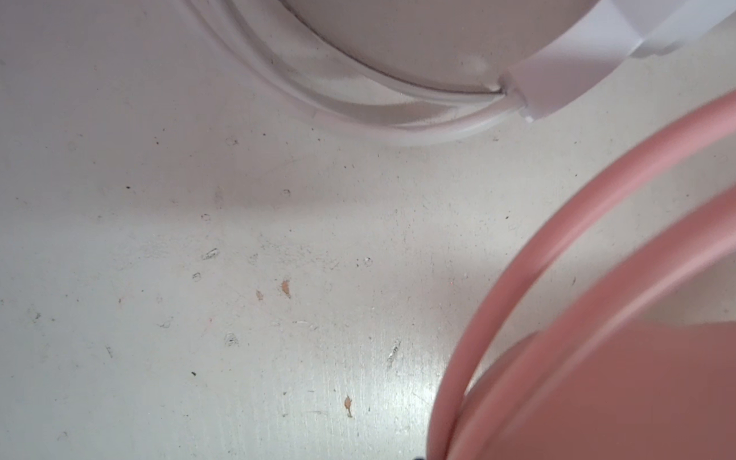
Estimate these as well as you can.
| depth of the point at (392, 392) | 19.0 centimeters. |
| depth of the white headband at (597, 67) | 11.3 centimeters. |
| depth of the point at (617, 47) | 11.0 centimeters. |
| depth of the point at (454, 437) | 7.7 centimeters. |
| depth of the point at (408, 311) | 18.5 centimeters. |
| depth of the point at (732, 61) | 16.0 centimeters. |
